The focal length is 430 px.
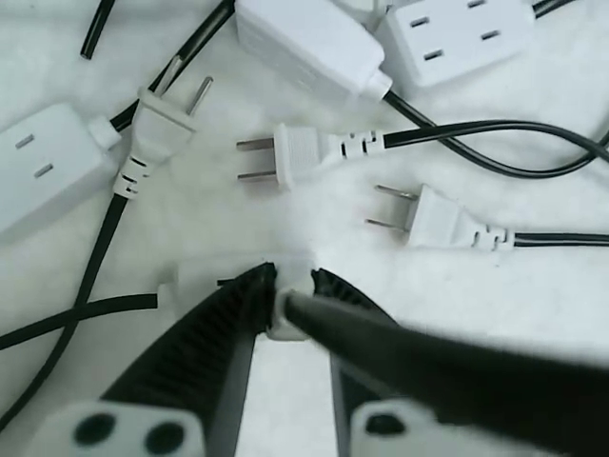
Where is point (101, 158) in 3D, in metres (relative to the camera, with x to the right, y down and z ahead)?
(-0.068, -0.022, 0.148)

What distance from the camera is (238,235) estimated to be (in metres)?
0.163

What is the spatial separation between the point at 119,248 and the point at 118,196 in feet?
0.069

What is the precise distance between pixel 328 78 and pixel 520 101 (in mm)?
77

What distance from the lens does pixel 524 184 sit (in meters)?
0.163

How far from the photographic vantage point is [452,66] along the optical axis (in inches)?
5.55

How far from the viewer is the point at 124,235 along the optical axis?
0.164m

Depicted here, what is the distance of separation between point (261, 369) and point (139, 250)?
0.065 metres

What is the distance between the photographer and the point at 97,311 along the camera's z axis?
16.0 centimetres

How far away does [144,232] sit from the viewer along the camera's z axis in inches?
6.46

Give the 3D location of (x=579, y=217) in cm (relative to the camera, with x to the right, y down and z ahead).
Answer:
(10.5, -0.2, 16.2)

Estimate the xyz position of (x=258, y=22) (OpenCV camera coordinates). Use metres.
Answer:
(-0.013, -0.062, 0.134)

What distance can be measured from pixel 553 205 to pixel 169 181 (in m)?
0.144

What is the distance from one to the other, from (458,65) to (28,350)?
0.608 ft

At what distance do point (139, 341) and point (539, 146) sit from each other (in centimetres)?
16.7

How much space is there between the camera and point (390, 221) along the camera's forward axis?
16.3 centimetres

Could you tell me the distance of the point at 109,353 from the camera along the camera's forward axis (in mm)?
164

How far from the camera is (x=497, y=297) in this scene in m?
0.163
